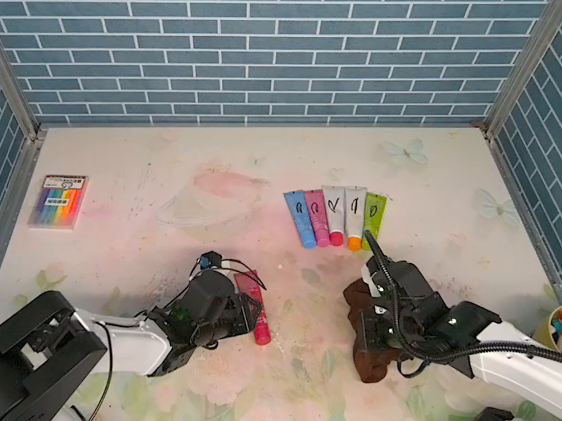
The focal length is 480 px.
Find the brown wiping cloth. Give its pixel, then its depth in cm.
(372, 366), 82.5 cm
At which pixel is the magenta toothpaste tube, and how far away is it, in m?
(315, 198), 1.087 m
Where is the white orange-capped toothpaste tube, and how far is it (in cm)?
(355, 197), 107.2 cm
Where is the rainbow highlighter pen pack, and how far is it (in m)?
(58, 204), 1.057 m
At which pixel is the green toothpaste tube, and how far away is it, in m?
(375, 204), 1.074 m
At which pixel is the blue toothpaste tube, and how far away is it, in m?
(297, 201), 1.071 m
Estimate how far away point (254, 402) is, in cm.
82.4
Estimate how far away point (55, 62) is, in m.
1.12
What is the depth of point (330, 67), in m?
1.13
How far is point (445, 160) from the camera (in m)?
1.19
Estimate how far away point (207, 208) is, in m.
1.08
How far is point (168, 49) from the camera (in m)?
1.09
